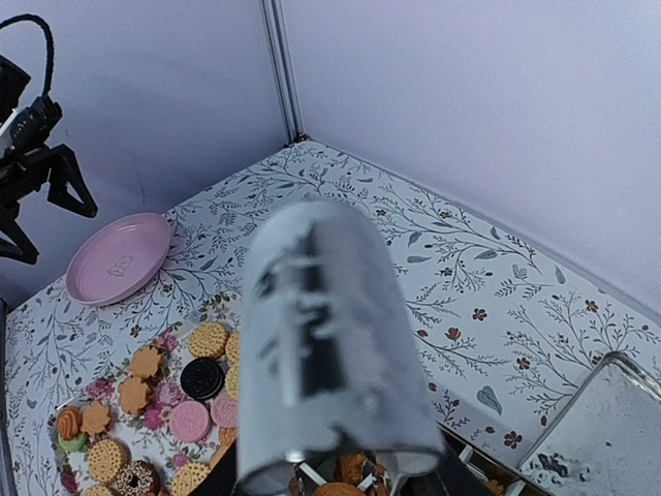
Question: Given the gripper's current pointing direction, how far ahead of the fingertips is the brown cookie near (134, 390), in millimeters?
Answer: 154 millimeters

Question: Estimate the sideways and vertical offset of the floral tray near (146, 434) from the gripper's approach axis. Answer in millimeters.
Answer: left by 188 millimeters and down by 206 millimeters

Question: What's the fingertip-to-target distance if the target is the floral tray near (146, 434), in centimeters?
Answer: 30.3 centimeters

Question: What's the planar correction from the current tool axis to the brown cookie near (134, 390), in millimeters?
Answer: left by 206 millimeters and down by 180 millimeters

